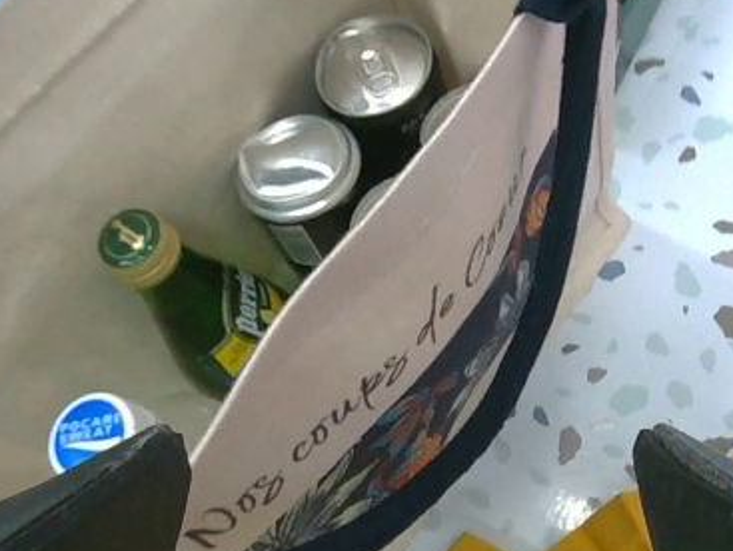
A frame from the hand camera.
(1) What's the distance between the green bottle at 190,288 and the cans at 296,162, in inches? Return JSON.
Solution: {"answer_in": 3}
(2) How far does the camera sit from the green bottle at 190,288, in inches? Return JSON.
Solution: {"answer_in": 13}
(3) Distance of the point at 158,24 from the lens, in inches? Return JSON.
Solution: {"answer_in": 12}
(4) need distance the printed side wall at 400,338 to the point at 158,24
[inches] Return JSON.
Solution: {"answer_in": 6}
